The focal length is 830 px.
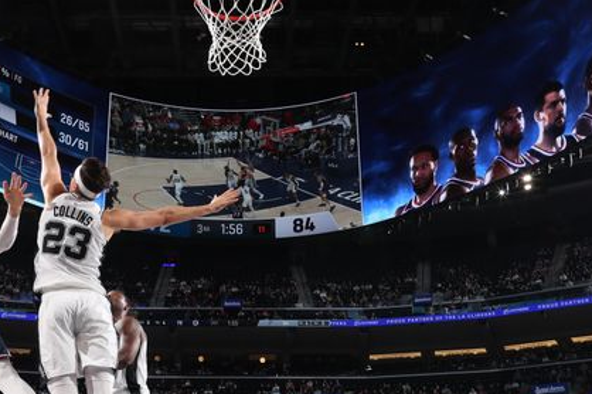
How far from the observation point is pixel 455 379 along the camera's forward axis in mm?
31442

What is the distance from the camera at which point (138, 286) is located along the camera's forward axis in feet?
110

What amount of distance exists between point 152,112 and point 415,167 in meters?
9.38

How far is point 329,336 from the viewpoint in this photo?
3313 cm

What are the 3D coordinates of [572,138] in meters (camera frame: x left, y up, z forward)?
(-7.43, 1.56, 22.96)

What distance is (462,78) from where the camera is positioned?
88.6 ft

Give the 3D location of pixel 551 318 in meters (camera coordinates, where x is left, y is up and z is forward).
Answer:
(-9.35, -4.47, 30.87)

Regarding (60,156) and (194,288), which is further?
(194,288)

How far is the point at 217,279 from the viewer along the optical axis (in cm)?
3441

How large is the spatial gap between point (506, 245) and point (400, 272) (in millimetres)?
4508

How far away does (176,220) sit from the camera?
5.90m

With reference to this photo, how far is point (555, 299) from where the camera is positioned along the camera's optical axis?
29.2 m

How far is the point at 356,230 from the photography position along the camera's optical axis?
29568 mm

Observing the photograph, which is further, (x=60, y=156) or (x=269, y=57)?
(x=269, y=57)

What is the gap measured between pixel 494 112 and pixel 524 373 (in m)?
10.8

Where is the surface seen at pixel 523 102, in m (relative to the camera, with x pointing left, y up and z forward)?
(-6.60, 2.73, 24.81)

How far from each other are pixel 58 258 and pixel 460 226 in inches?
1204

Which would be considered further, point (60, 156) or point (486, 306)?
point (486, 306)

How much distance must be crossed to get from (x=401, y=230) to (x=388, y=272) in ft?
6.72

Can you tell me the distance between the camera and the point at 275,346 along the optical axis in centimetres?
3301

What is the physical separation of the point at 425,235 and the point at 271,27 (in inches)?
458
